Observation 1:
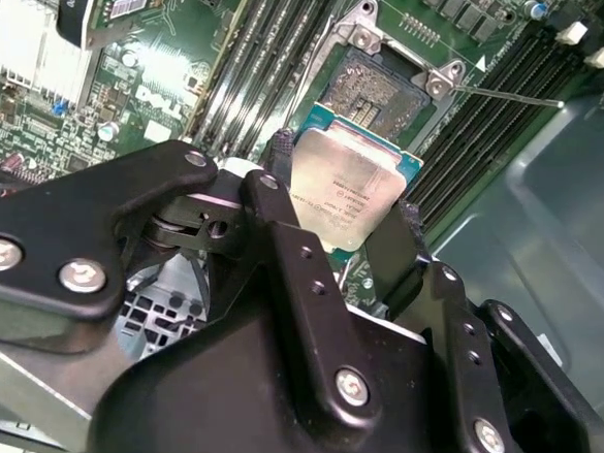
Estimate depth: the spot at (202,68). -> 214 mm
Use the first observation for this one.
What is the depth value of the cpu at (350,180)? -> 143 mm
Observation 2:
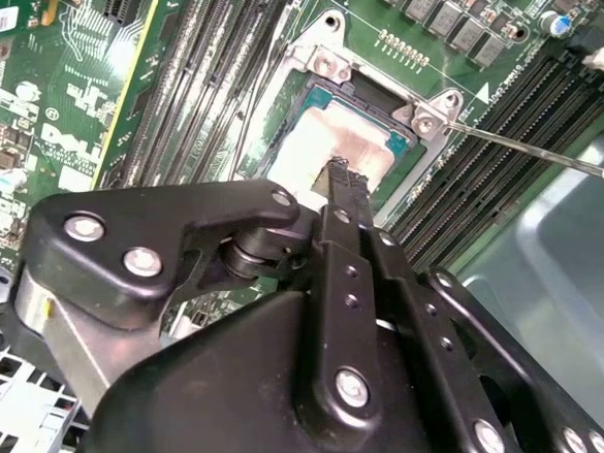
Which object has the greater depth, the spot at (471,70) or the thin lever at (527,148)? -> The spot at (471,70)
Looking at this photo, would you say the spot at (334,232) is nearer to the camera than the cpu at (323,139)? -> Yes
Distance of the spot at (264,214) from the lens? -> 103 mm
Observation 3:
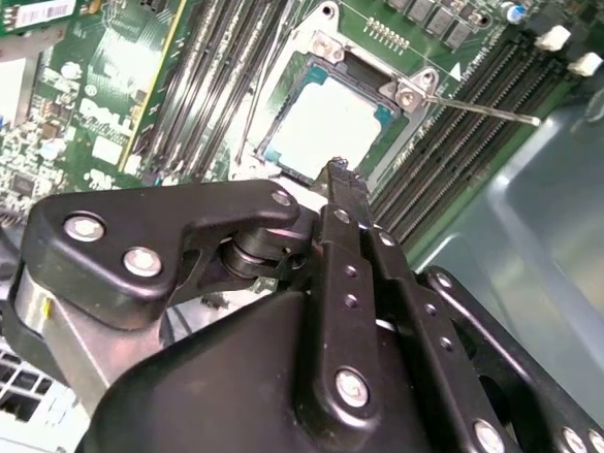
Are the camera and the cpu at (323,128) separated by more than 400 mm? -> No
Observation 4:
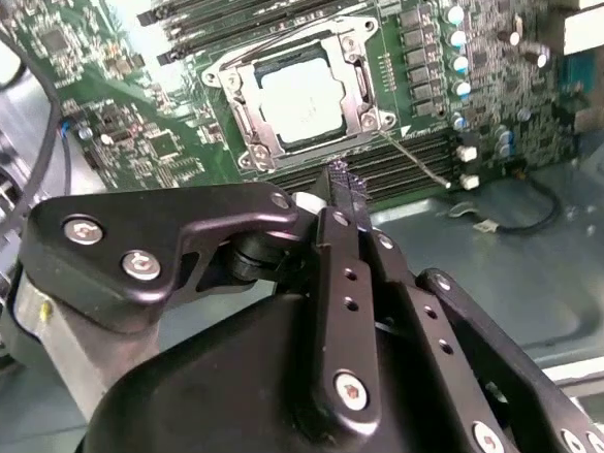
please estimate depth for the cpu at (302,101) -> 236 mm
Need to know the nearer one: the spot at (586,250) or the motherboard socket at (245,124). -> The spot at (586,250)
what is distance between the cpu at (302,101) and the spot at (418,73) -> 68 mm
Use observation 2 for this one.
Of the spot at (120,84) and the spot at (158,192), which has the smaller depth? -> The spot at (158,192)
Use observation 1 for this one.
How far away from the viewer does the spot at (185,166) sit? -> 100 mm
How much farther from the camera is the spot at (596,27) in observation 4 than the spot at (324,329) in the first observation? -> 126 mm
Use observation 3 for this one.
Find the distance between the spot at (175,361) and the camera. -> 61 mm
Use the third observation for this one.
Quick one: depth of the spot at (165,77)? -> 176 mm
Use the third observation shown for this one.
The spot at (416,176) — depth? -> 218 mm
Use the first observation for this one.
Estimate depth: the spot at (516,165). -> 235 mm
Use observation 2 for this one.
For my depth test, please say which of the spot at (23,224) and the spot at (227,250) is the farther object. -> The spot at (23,224)
